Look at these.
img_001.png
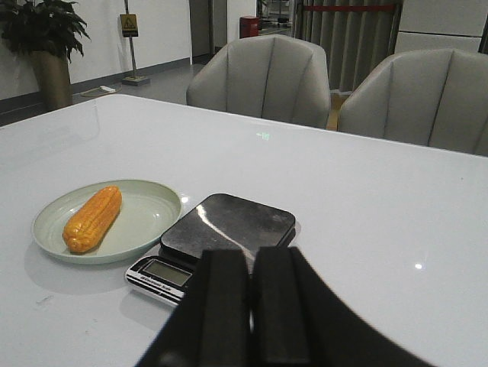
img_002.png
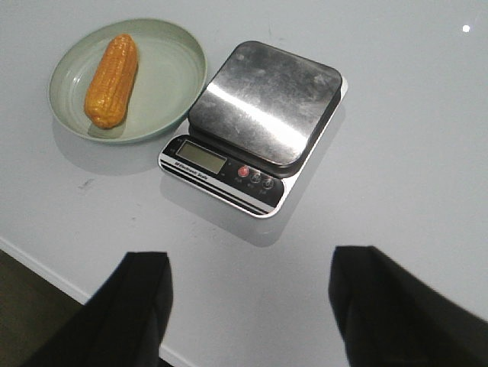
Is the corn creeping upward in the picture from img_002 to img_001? no
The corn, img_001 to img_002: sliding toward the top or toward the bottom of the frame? toward the top
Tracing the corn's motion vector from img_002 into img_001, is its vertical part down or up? down
